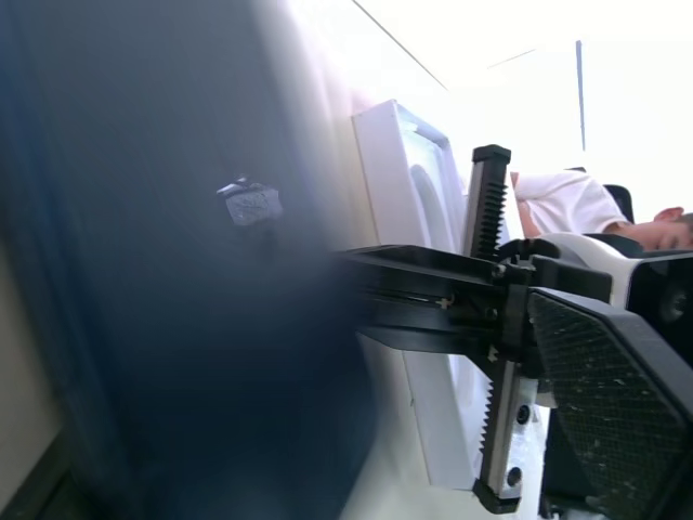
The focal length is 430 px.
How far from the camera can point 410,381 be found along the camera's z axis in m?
0.20

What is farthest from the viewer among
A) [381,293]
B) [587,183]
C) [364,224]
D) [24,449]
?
[587,183]

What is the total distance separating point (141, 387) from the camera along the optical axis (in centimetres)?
7.3

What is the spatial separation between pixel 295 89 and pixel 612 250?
12.2 cm

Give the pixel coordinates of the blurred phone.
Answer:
[162,270]

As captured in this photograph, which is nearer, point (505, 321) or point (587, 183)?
point (505, 321)

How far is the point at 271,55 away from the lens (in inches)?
5.74

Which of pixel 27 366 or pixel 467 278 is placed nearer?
pixel 27 366

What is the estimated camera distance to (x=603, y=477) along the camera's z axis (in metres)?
0.07

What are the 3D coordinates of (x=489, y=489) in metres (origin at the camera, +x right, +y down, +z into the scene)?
(0.046, 0.073, 0.135)

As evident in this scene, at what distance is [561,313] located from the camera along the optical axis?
85 millimetres

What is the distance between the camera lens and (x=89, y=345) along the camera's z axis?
3.09 inches

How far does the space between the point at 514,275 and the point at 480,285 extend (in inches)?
0.43

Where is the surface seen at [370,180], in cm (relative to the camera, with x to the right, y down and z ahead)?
(1.2, -3.9, 20.2)

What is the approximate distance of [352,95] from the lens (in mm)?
208

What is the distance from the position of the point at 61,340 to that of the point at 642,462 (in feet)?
0.32

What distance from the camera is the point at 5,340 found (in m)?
0.07

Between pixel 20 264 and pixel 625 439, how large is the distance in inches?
4.13
